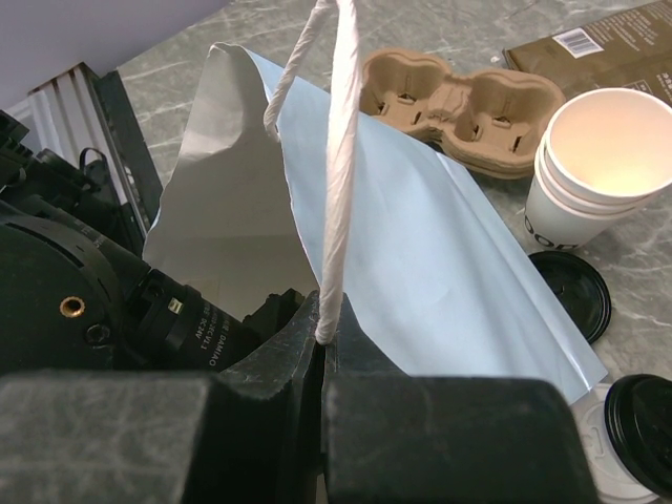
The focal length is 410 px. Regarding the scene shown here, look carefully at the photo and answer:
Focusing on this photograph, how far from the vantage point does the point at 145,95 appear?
0.585 m

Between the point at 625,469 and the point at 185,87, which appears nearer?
the point at 625,469

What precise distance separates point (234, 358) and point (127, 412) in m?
0.147

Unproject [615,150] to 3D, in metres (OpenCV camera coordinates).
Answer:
(0.192, -0.070, 0.289)

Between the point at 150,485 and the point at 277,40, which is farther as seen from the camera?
the point at 277,40

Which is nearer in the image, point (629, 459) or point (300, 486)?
point (300, 486)

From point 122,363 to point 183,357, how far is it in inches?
0.87

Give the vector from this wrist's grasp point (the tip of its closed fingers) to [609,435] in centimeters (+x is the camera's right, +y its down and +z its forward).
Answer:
(21.1, 12.6, 16.8)

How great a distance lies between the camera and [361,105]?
0.448 meters

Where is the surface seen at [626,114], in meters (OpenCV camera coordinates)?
(0.200, -0.095, 0.289)

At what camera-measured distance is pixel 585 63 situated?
430mm

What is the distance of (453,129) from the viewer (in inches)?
15.86

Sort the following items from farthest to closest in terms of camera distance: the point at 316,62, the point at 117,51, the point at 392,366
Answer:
the point at 117,51 > the point at 316,62 > the point at 392,366

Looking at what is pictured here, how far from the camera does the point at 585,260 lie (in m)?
0.375

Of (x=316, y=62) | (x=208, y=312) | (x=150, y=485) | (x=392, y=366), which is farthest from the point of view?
(x=316, y=62)

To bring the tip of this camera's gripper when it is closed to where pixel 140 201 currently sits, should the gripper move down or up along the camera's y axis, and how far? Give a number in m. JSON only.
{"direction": "up", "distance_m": 0.080}

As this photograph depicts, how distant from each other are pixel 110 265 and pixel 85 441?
13.8 cm

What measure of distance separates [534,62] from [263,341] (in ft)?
1.437

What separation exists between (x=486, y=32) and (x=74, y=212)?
52.8cm

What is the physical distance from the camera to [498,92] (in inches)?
16.48

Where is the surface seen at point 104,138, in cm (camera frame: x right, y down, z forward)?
(-33.3, -15.5, 56.9)

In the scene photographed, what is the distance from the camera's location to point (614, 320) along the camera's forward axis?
1.220ft

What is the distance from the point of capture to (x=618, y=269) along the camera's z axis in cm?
38.7

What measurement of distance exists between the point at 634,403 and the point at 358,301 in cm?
27.0

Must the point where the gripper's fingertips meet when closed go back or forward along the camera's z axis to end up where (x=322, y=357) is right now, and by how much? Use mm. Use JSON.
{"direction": "back", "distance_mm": 58}

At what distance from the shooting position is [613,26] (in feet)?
1.479

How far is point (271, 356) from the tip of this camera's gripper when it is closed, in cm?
6.2
